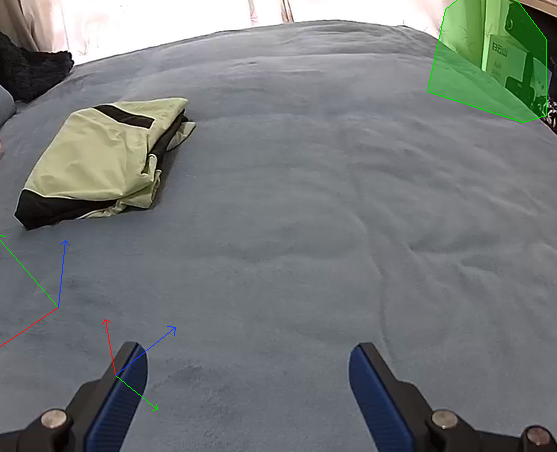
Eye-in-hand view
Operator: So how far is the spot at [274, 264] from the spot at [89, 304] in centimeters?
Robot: 21.0
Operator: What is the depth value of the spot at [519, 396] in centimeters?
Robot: 22.9
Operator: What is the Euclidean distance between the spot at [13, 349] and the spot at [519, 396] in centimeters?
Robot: 51.7
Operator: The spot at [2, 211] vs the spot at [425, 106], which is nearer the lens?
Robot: spot at [2, 211]
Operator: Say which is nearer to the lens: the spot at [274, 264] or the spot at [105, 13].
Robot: spot at [274, 264]
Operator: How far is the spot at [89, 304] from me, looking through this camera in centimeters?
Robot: 34.6
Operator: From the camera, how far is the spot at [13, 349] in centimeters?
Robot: 30.1
